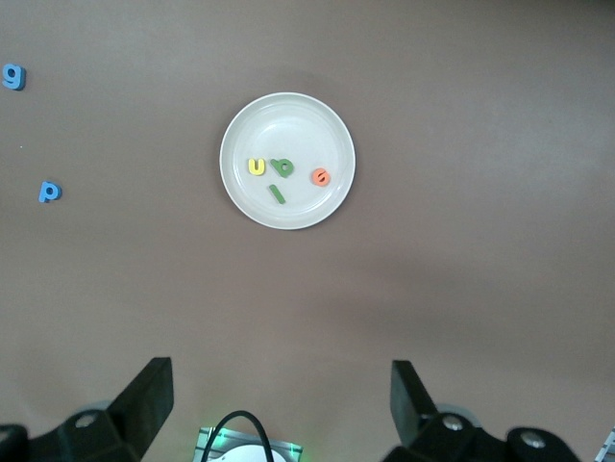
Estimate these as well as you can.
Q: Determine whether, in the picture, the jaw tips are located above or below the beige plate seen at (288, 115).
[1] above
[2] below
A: [2]
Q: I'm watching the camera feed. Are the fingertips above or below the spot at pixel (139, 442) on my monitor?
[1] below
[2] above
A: [2]
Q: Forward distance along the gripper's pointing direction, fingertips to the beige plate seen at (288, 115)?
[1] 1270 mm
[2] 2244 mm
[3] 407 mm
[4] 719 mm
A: [3]
